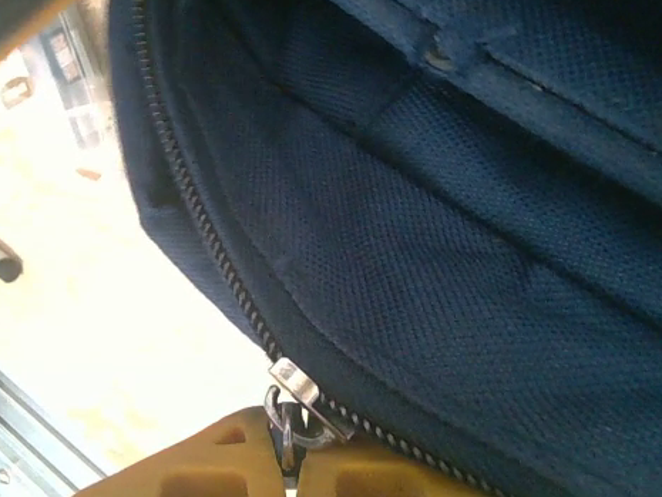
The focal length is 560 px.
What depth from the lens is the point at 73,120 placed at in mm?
190

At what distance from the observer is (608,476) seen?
0.230ft

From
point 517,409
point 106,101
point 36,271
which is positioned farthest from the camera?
point 36,271

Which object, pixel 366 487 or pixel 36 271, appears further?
pixel 36 271

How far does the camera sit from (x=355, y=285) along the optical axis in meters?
0.080

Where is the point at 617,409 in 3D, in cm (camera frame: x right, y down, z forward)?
(3.7, 2.1, 7.5)

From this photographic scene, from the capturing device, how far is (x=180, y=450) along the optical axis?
2.96 inches

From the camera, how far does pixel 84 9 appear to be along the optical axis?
184mm

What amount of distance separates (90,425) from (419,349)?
0.248 metres

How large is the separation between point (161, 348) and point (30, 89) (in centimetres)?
11.0

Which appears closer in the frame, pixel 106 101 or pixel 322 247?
pixel 322 247

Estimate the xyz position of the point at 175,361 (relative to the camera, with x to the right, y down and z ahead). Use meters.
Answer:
(-0.063, 0.045, 0.224)

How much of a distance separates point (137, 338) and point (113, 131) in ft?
0.288

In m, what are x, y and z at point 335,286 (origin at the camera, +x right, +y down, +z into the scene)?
(0.000, 0.005, 0.079)

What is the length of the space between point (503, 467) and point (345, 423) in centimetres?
2.0

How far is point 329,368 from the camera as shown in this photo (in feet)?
0.241

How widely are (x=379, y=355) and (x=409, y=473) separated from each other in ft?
0.050

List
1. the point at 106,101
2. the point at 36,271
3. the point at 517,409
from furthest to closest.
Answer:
the point at 36,271 > the point at 106,101 > the point at 517,409

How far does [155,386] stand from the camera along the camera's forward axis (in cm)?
23.6

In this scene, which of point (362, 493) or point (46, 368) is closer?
point (362, 493)

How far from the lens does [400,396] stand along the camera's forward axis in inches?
2.79

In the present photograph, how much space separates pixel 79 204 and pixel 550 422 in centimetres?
20.1

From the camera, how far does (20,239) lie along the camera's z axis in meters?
0.249
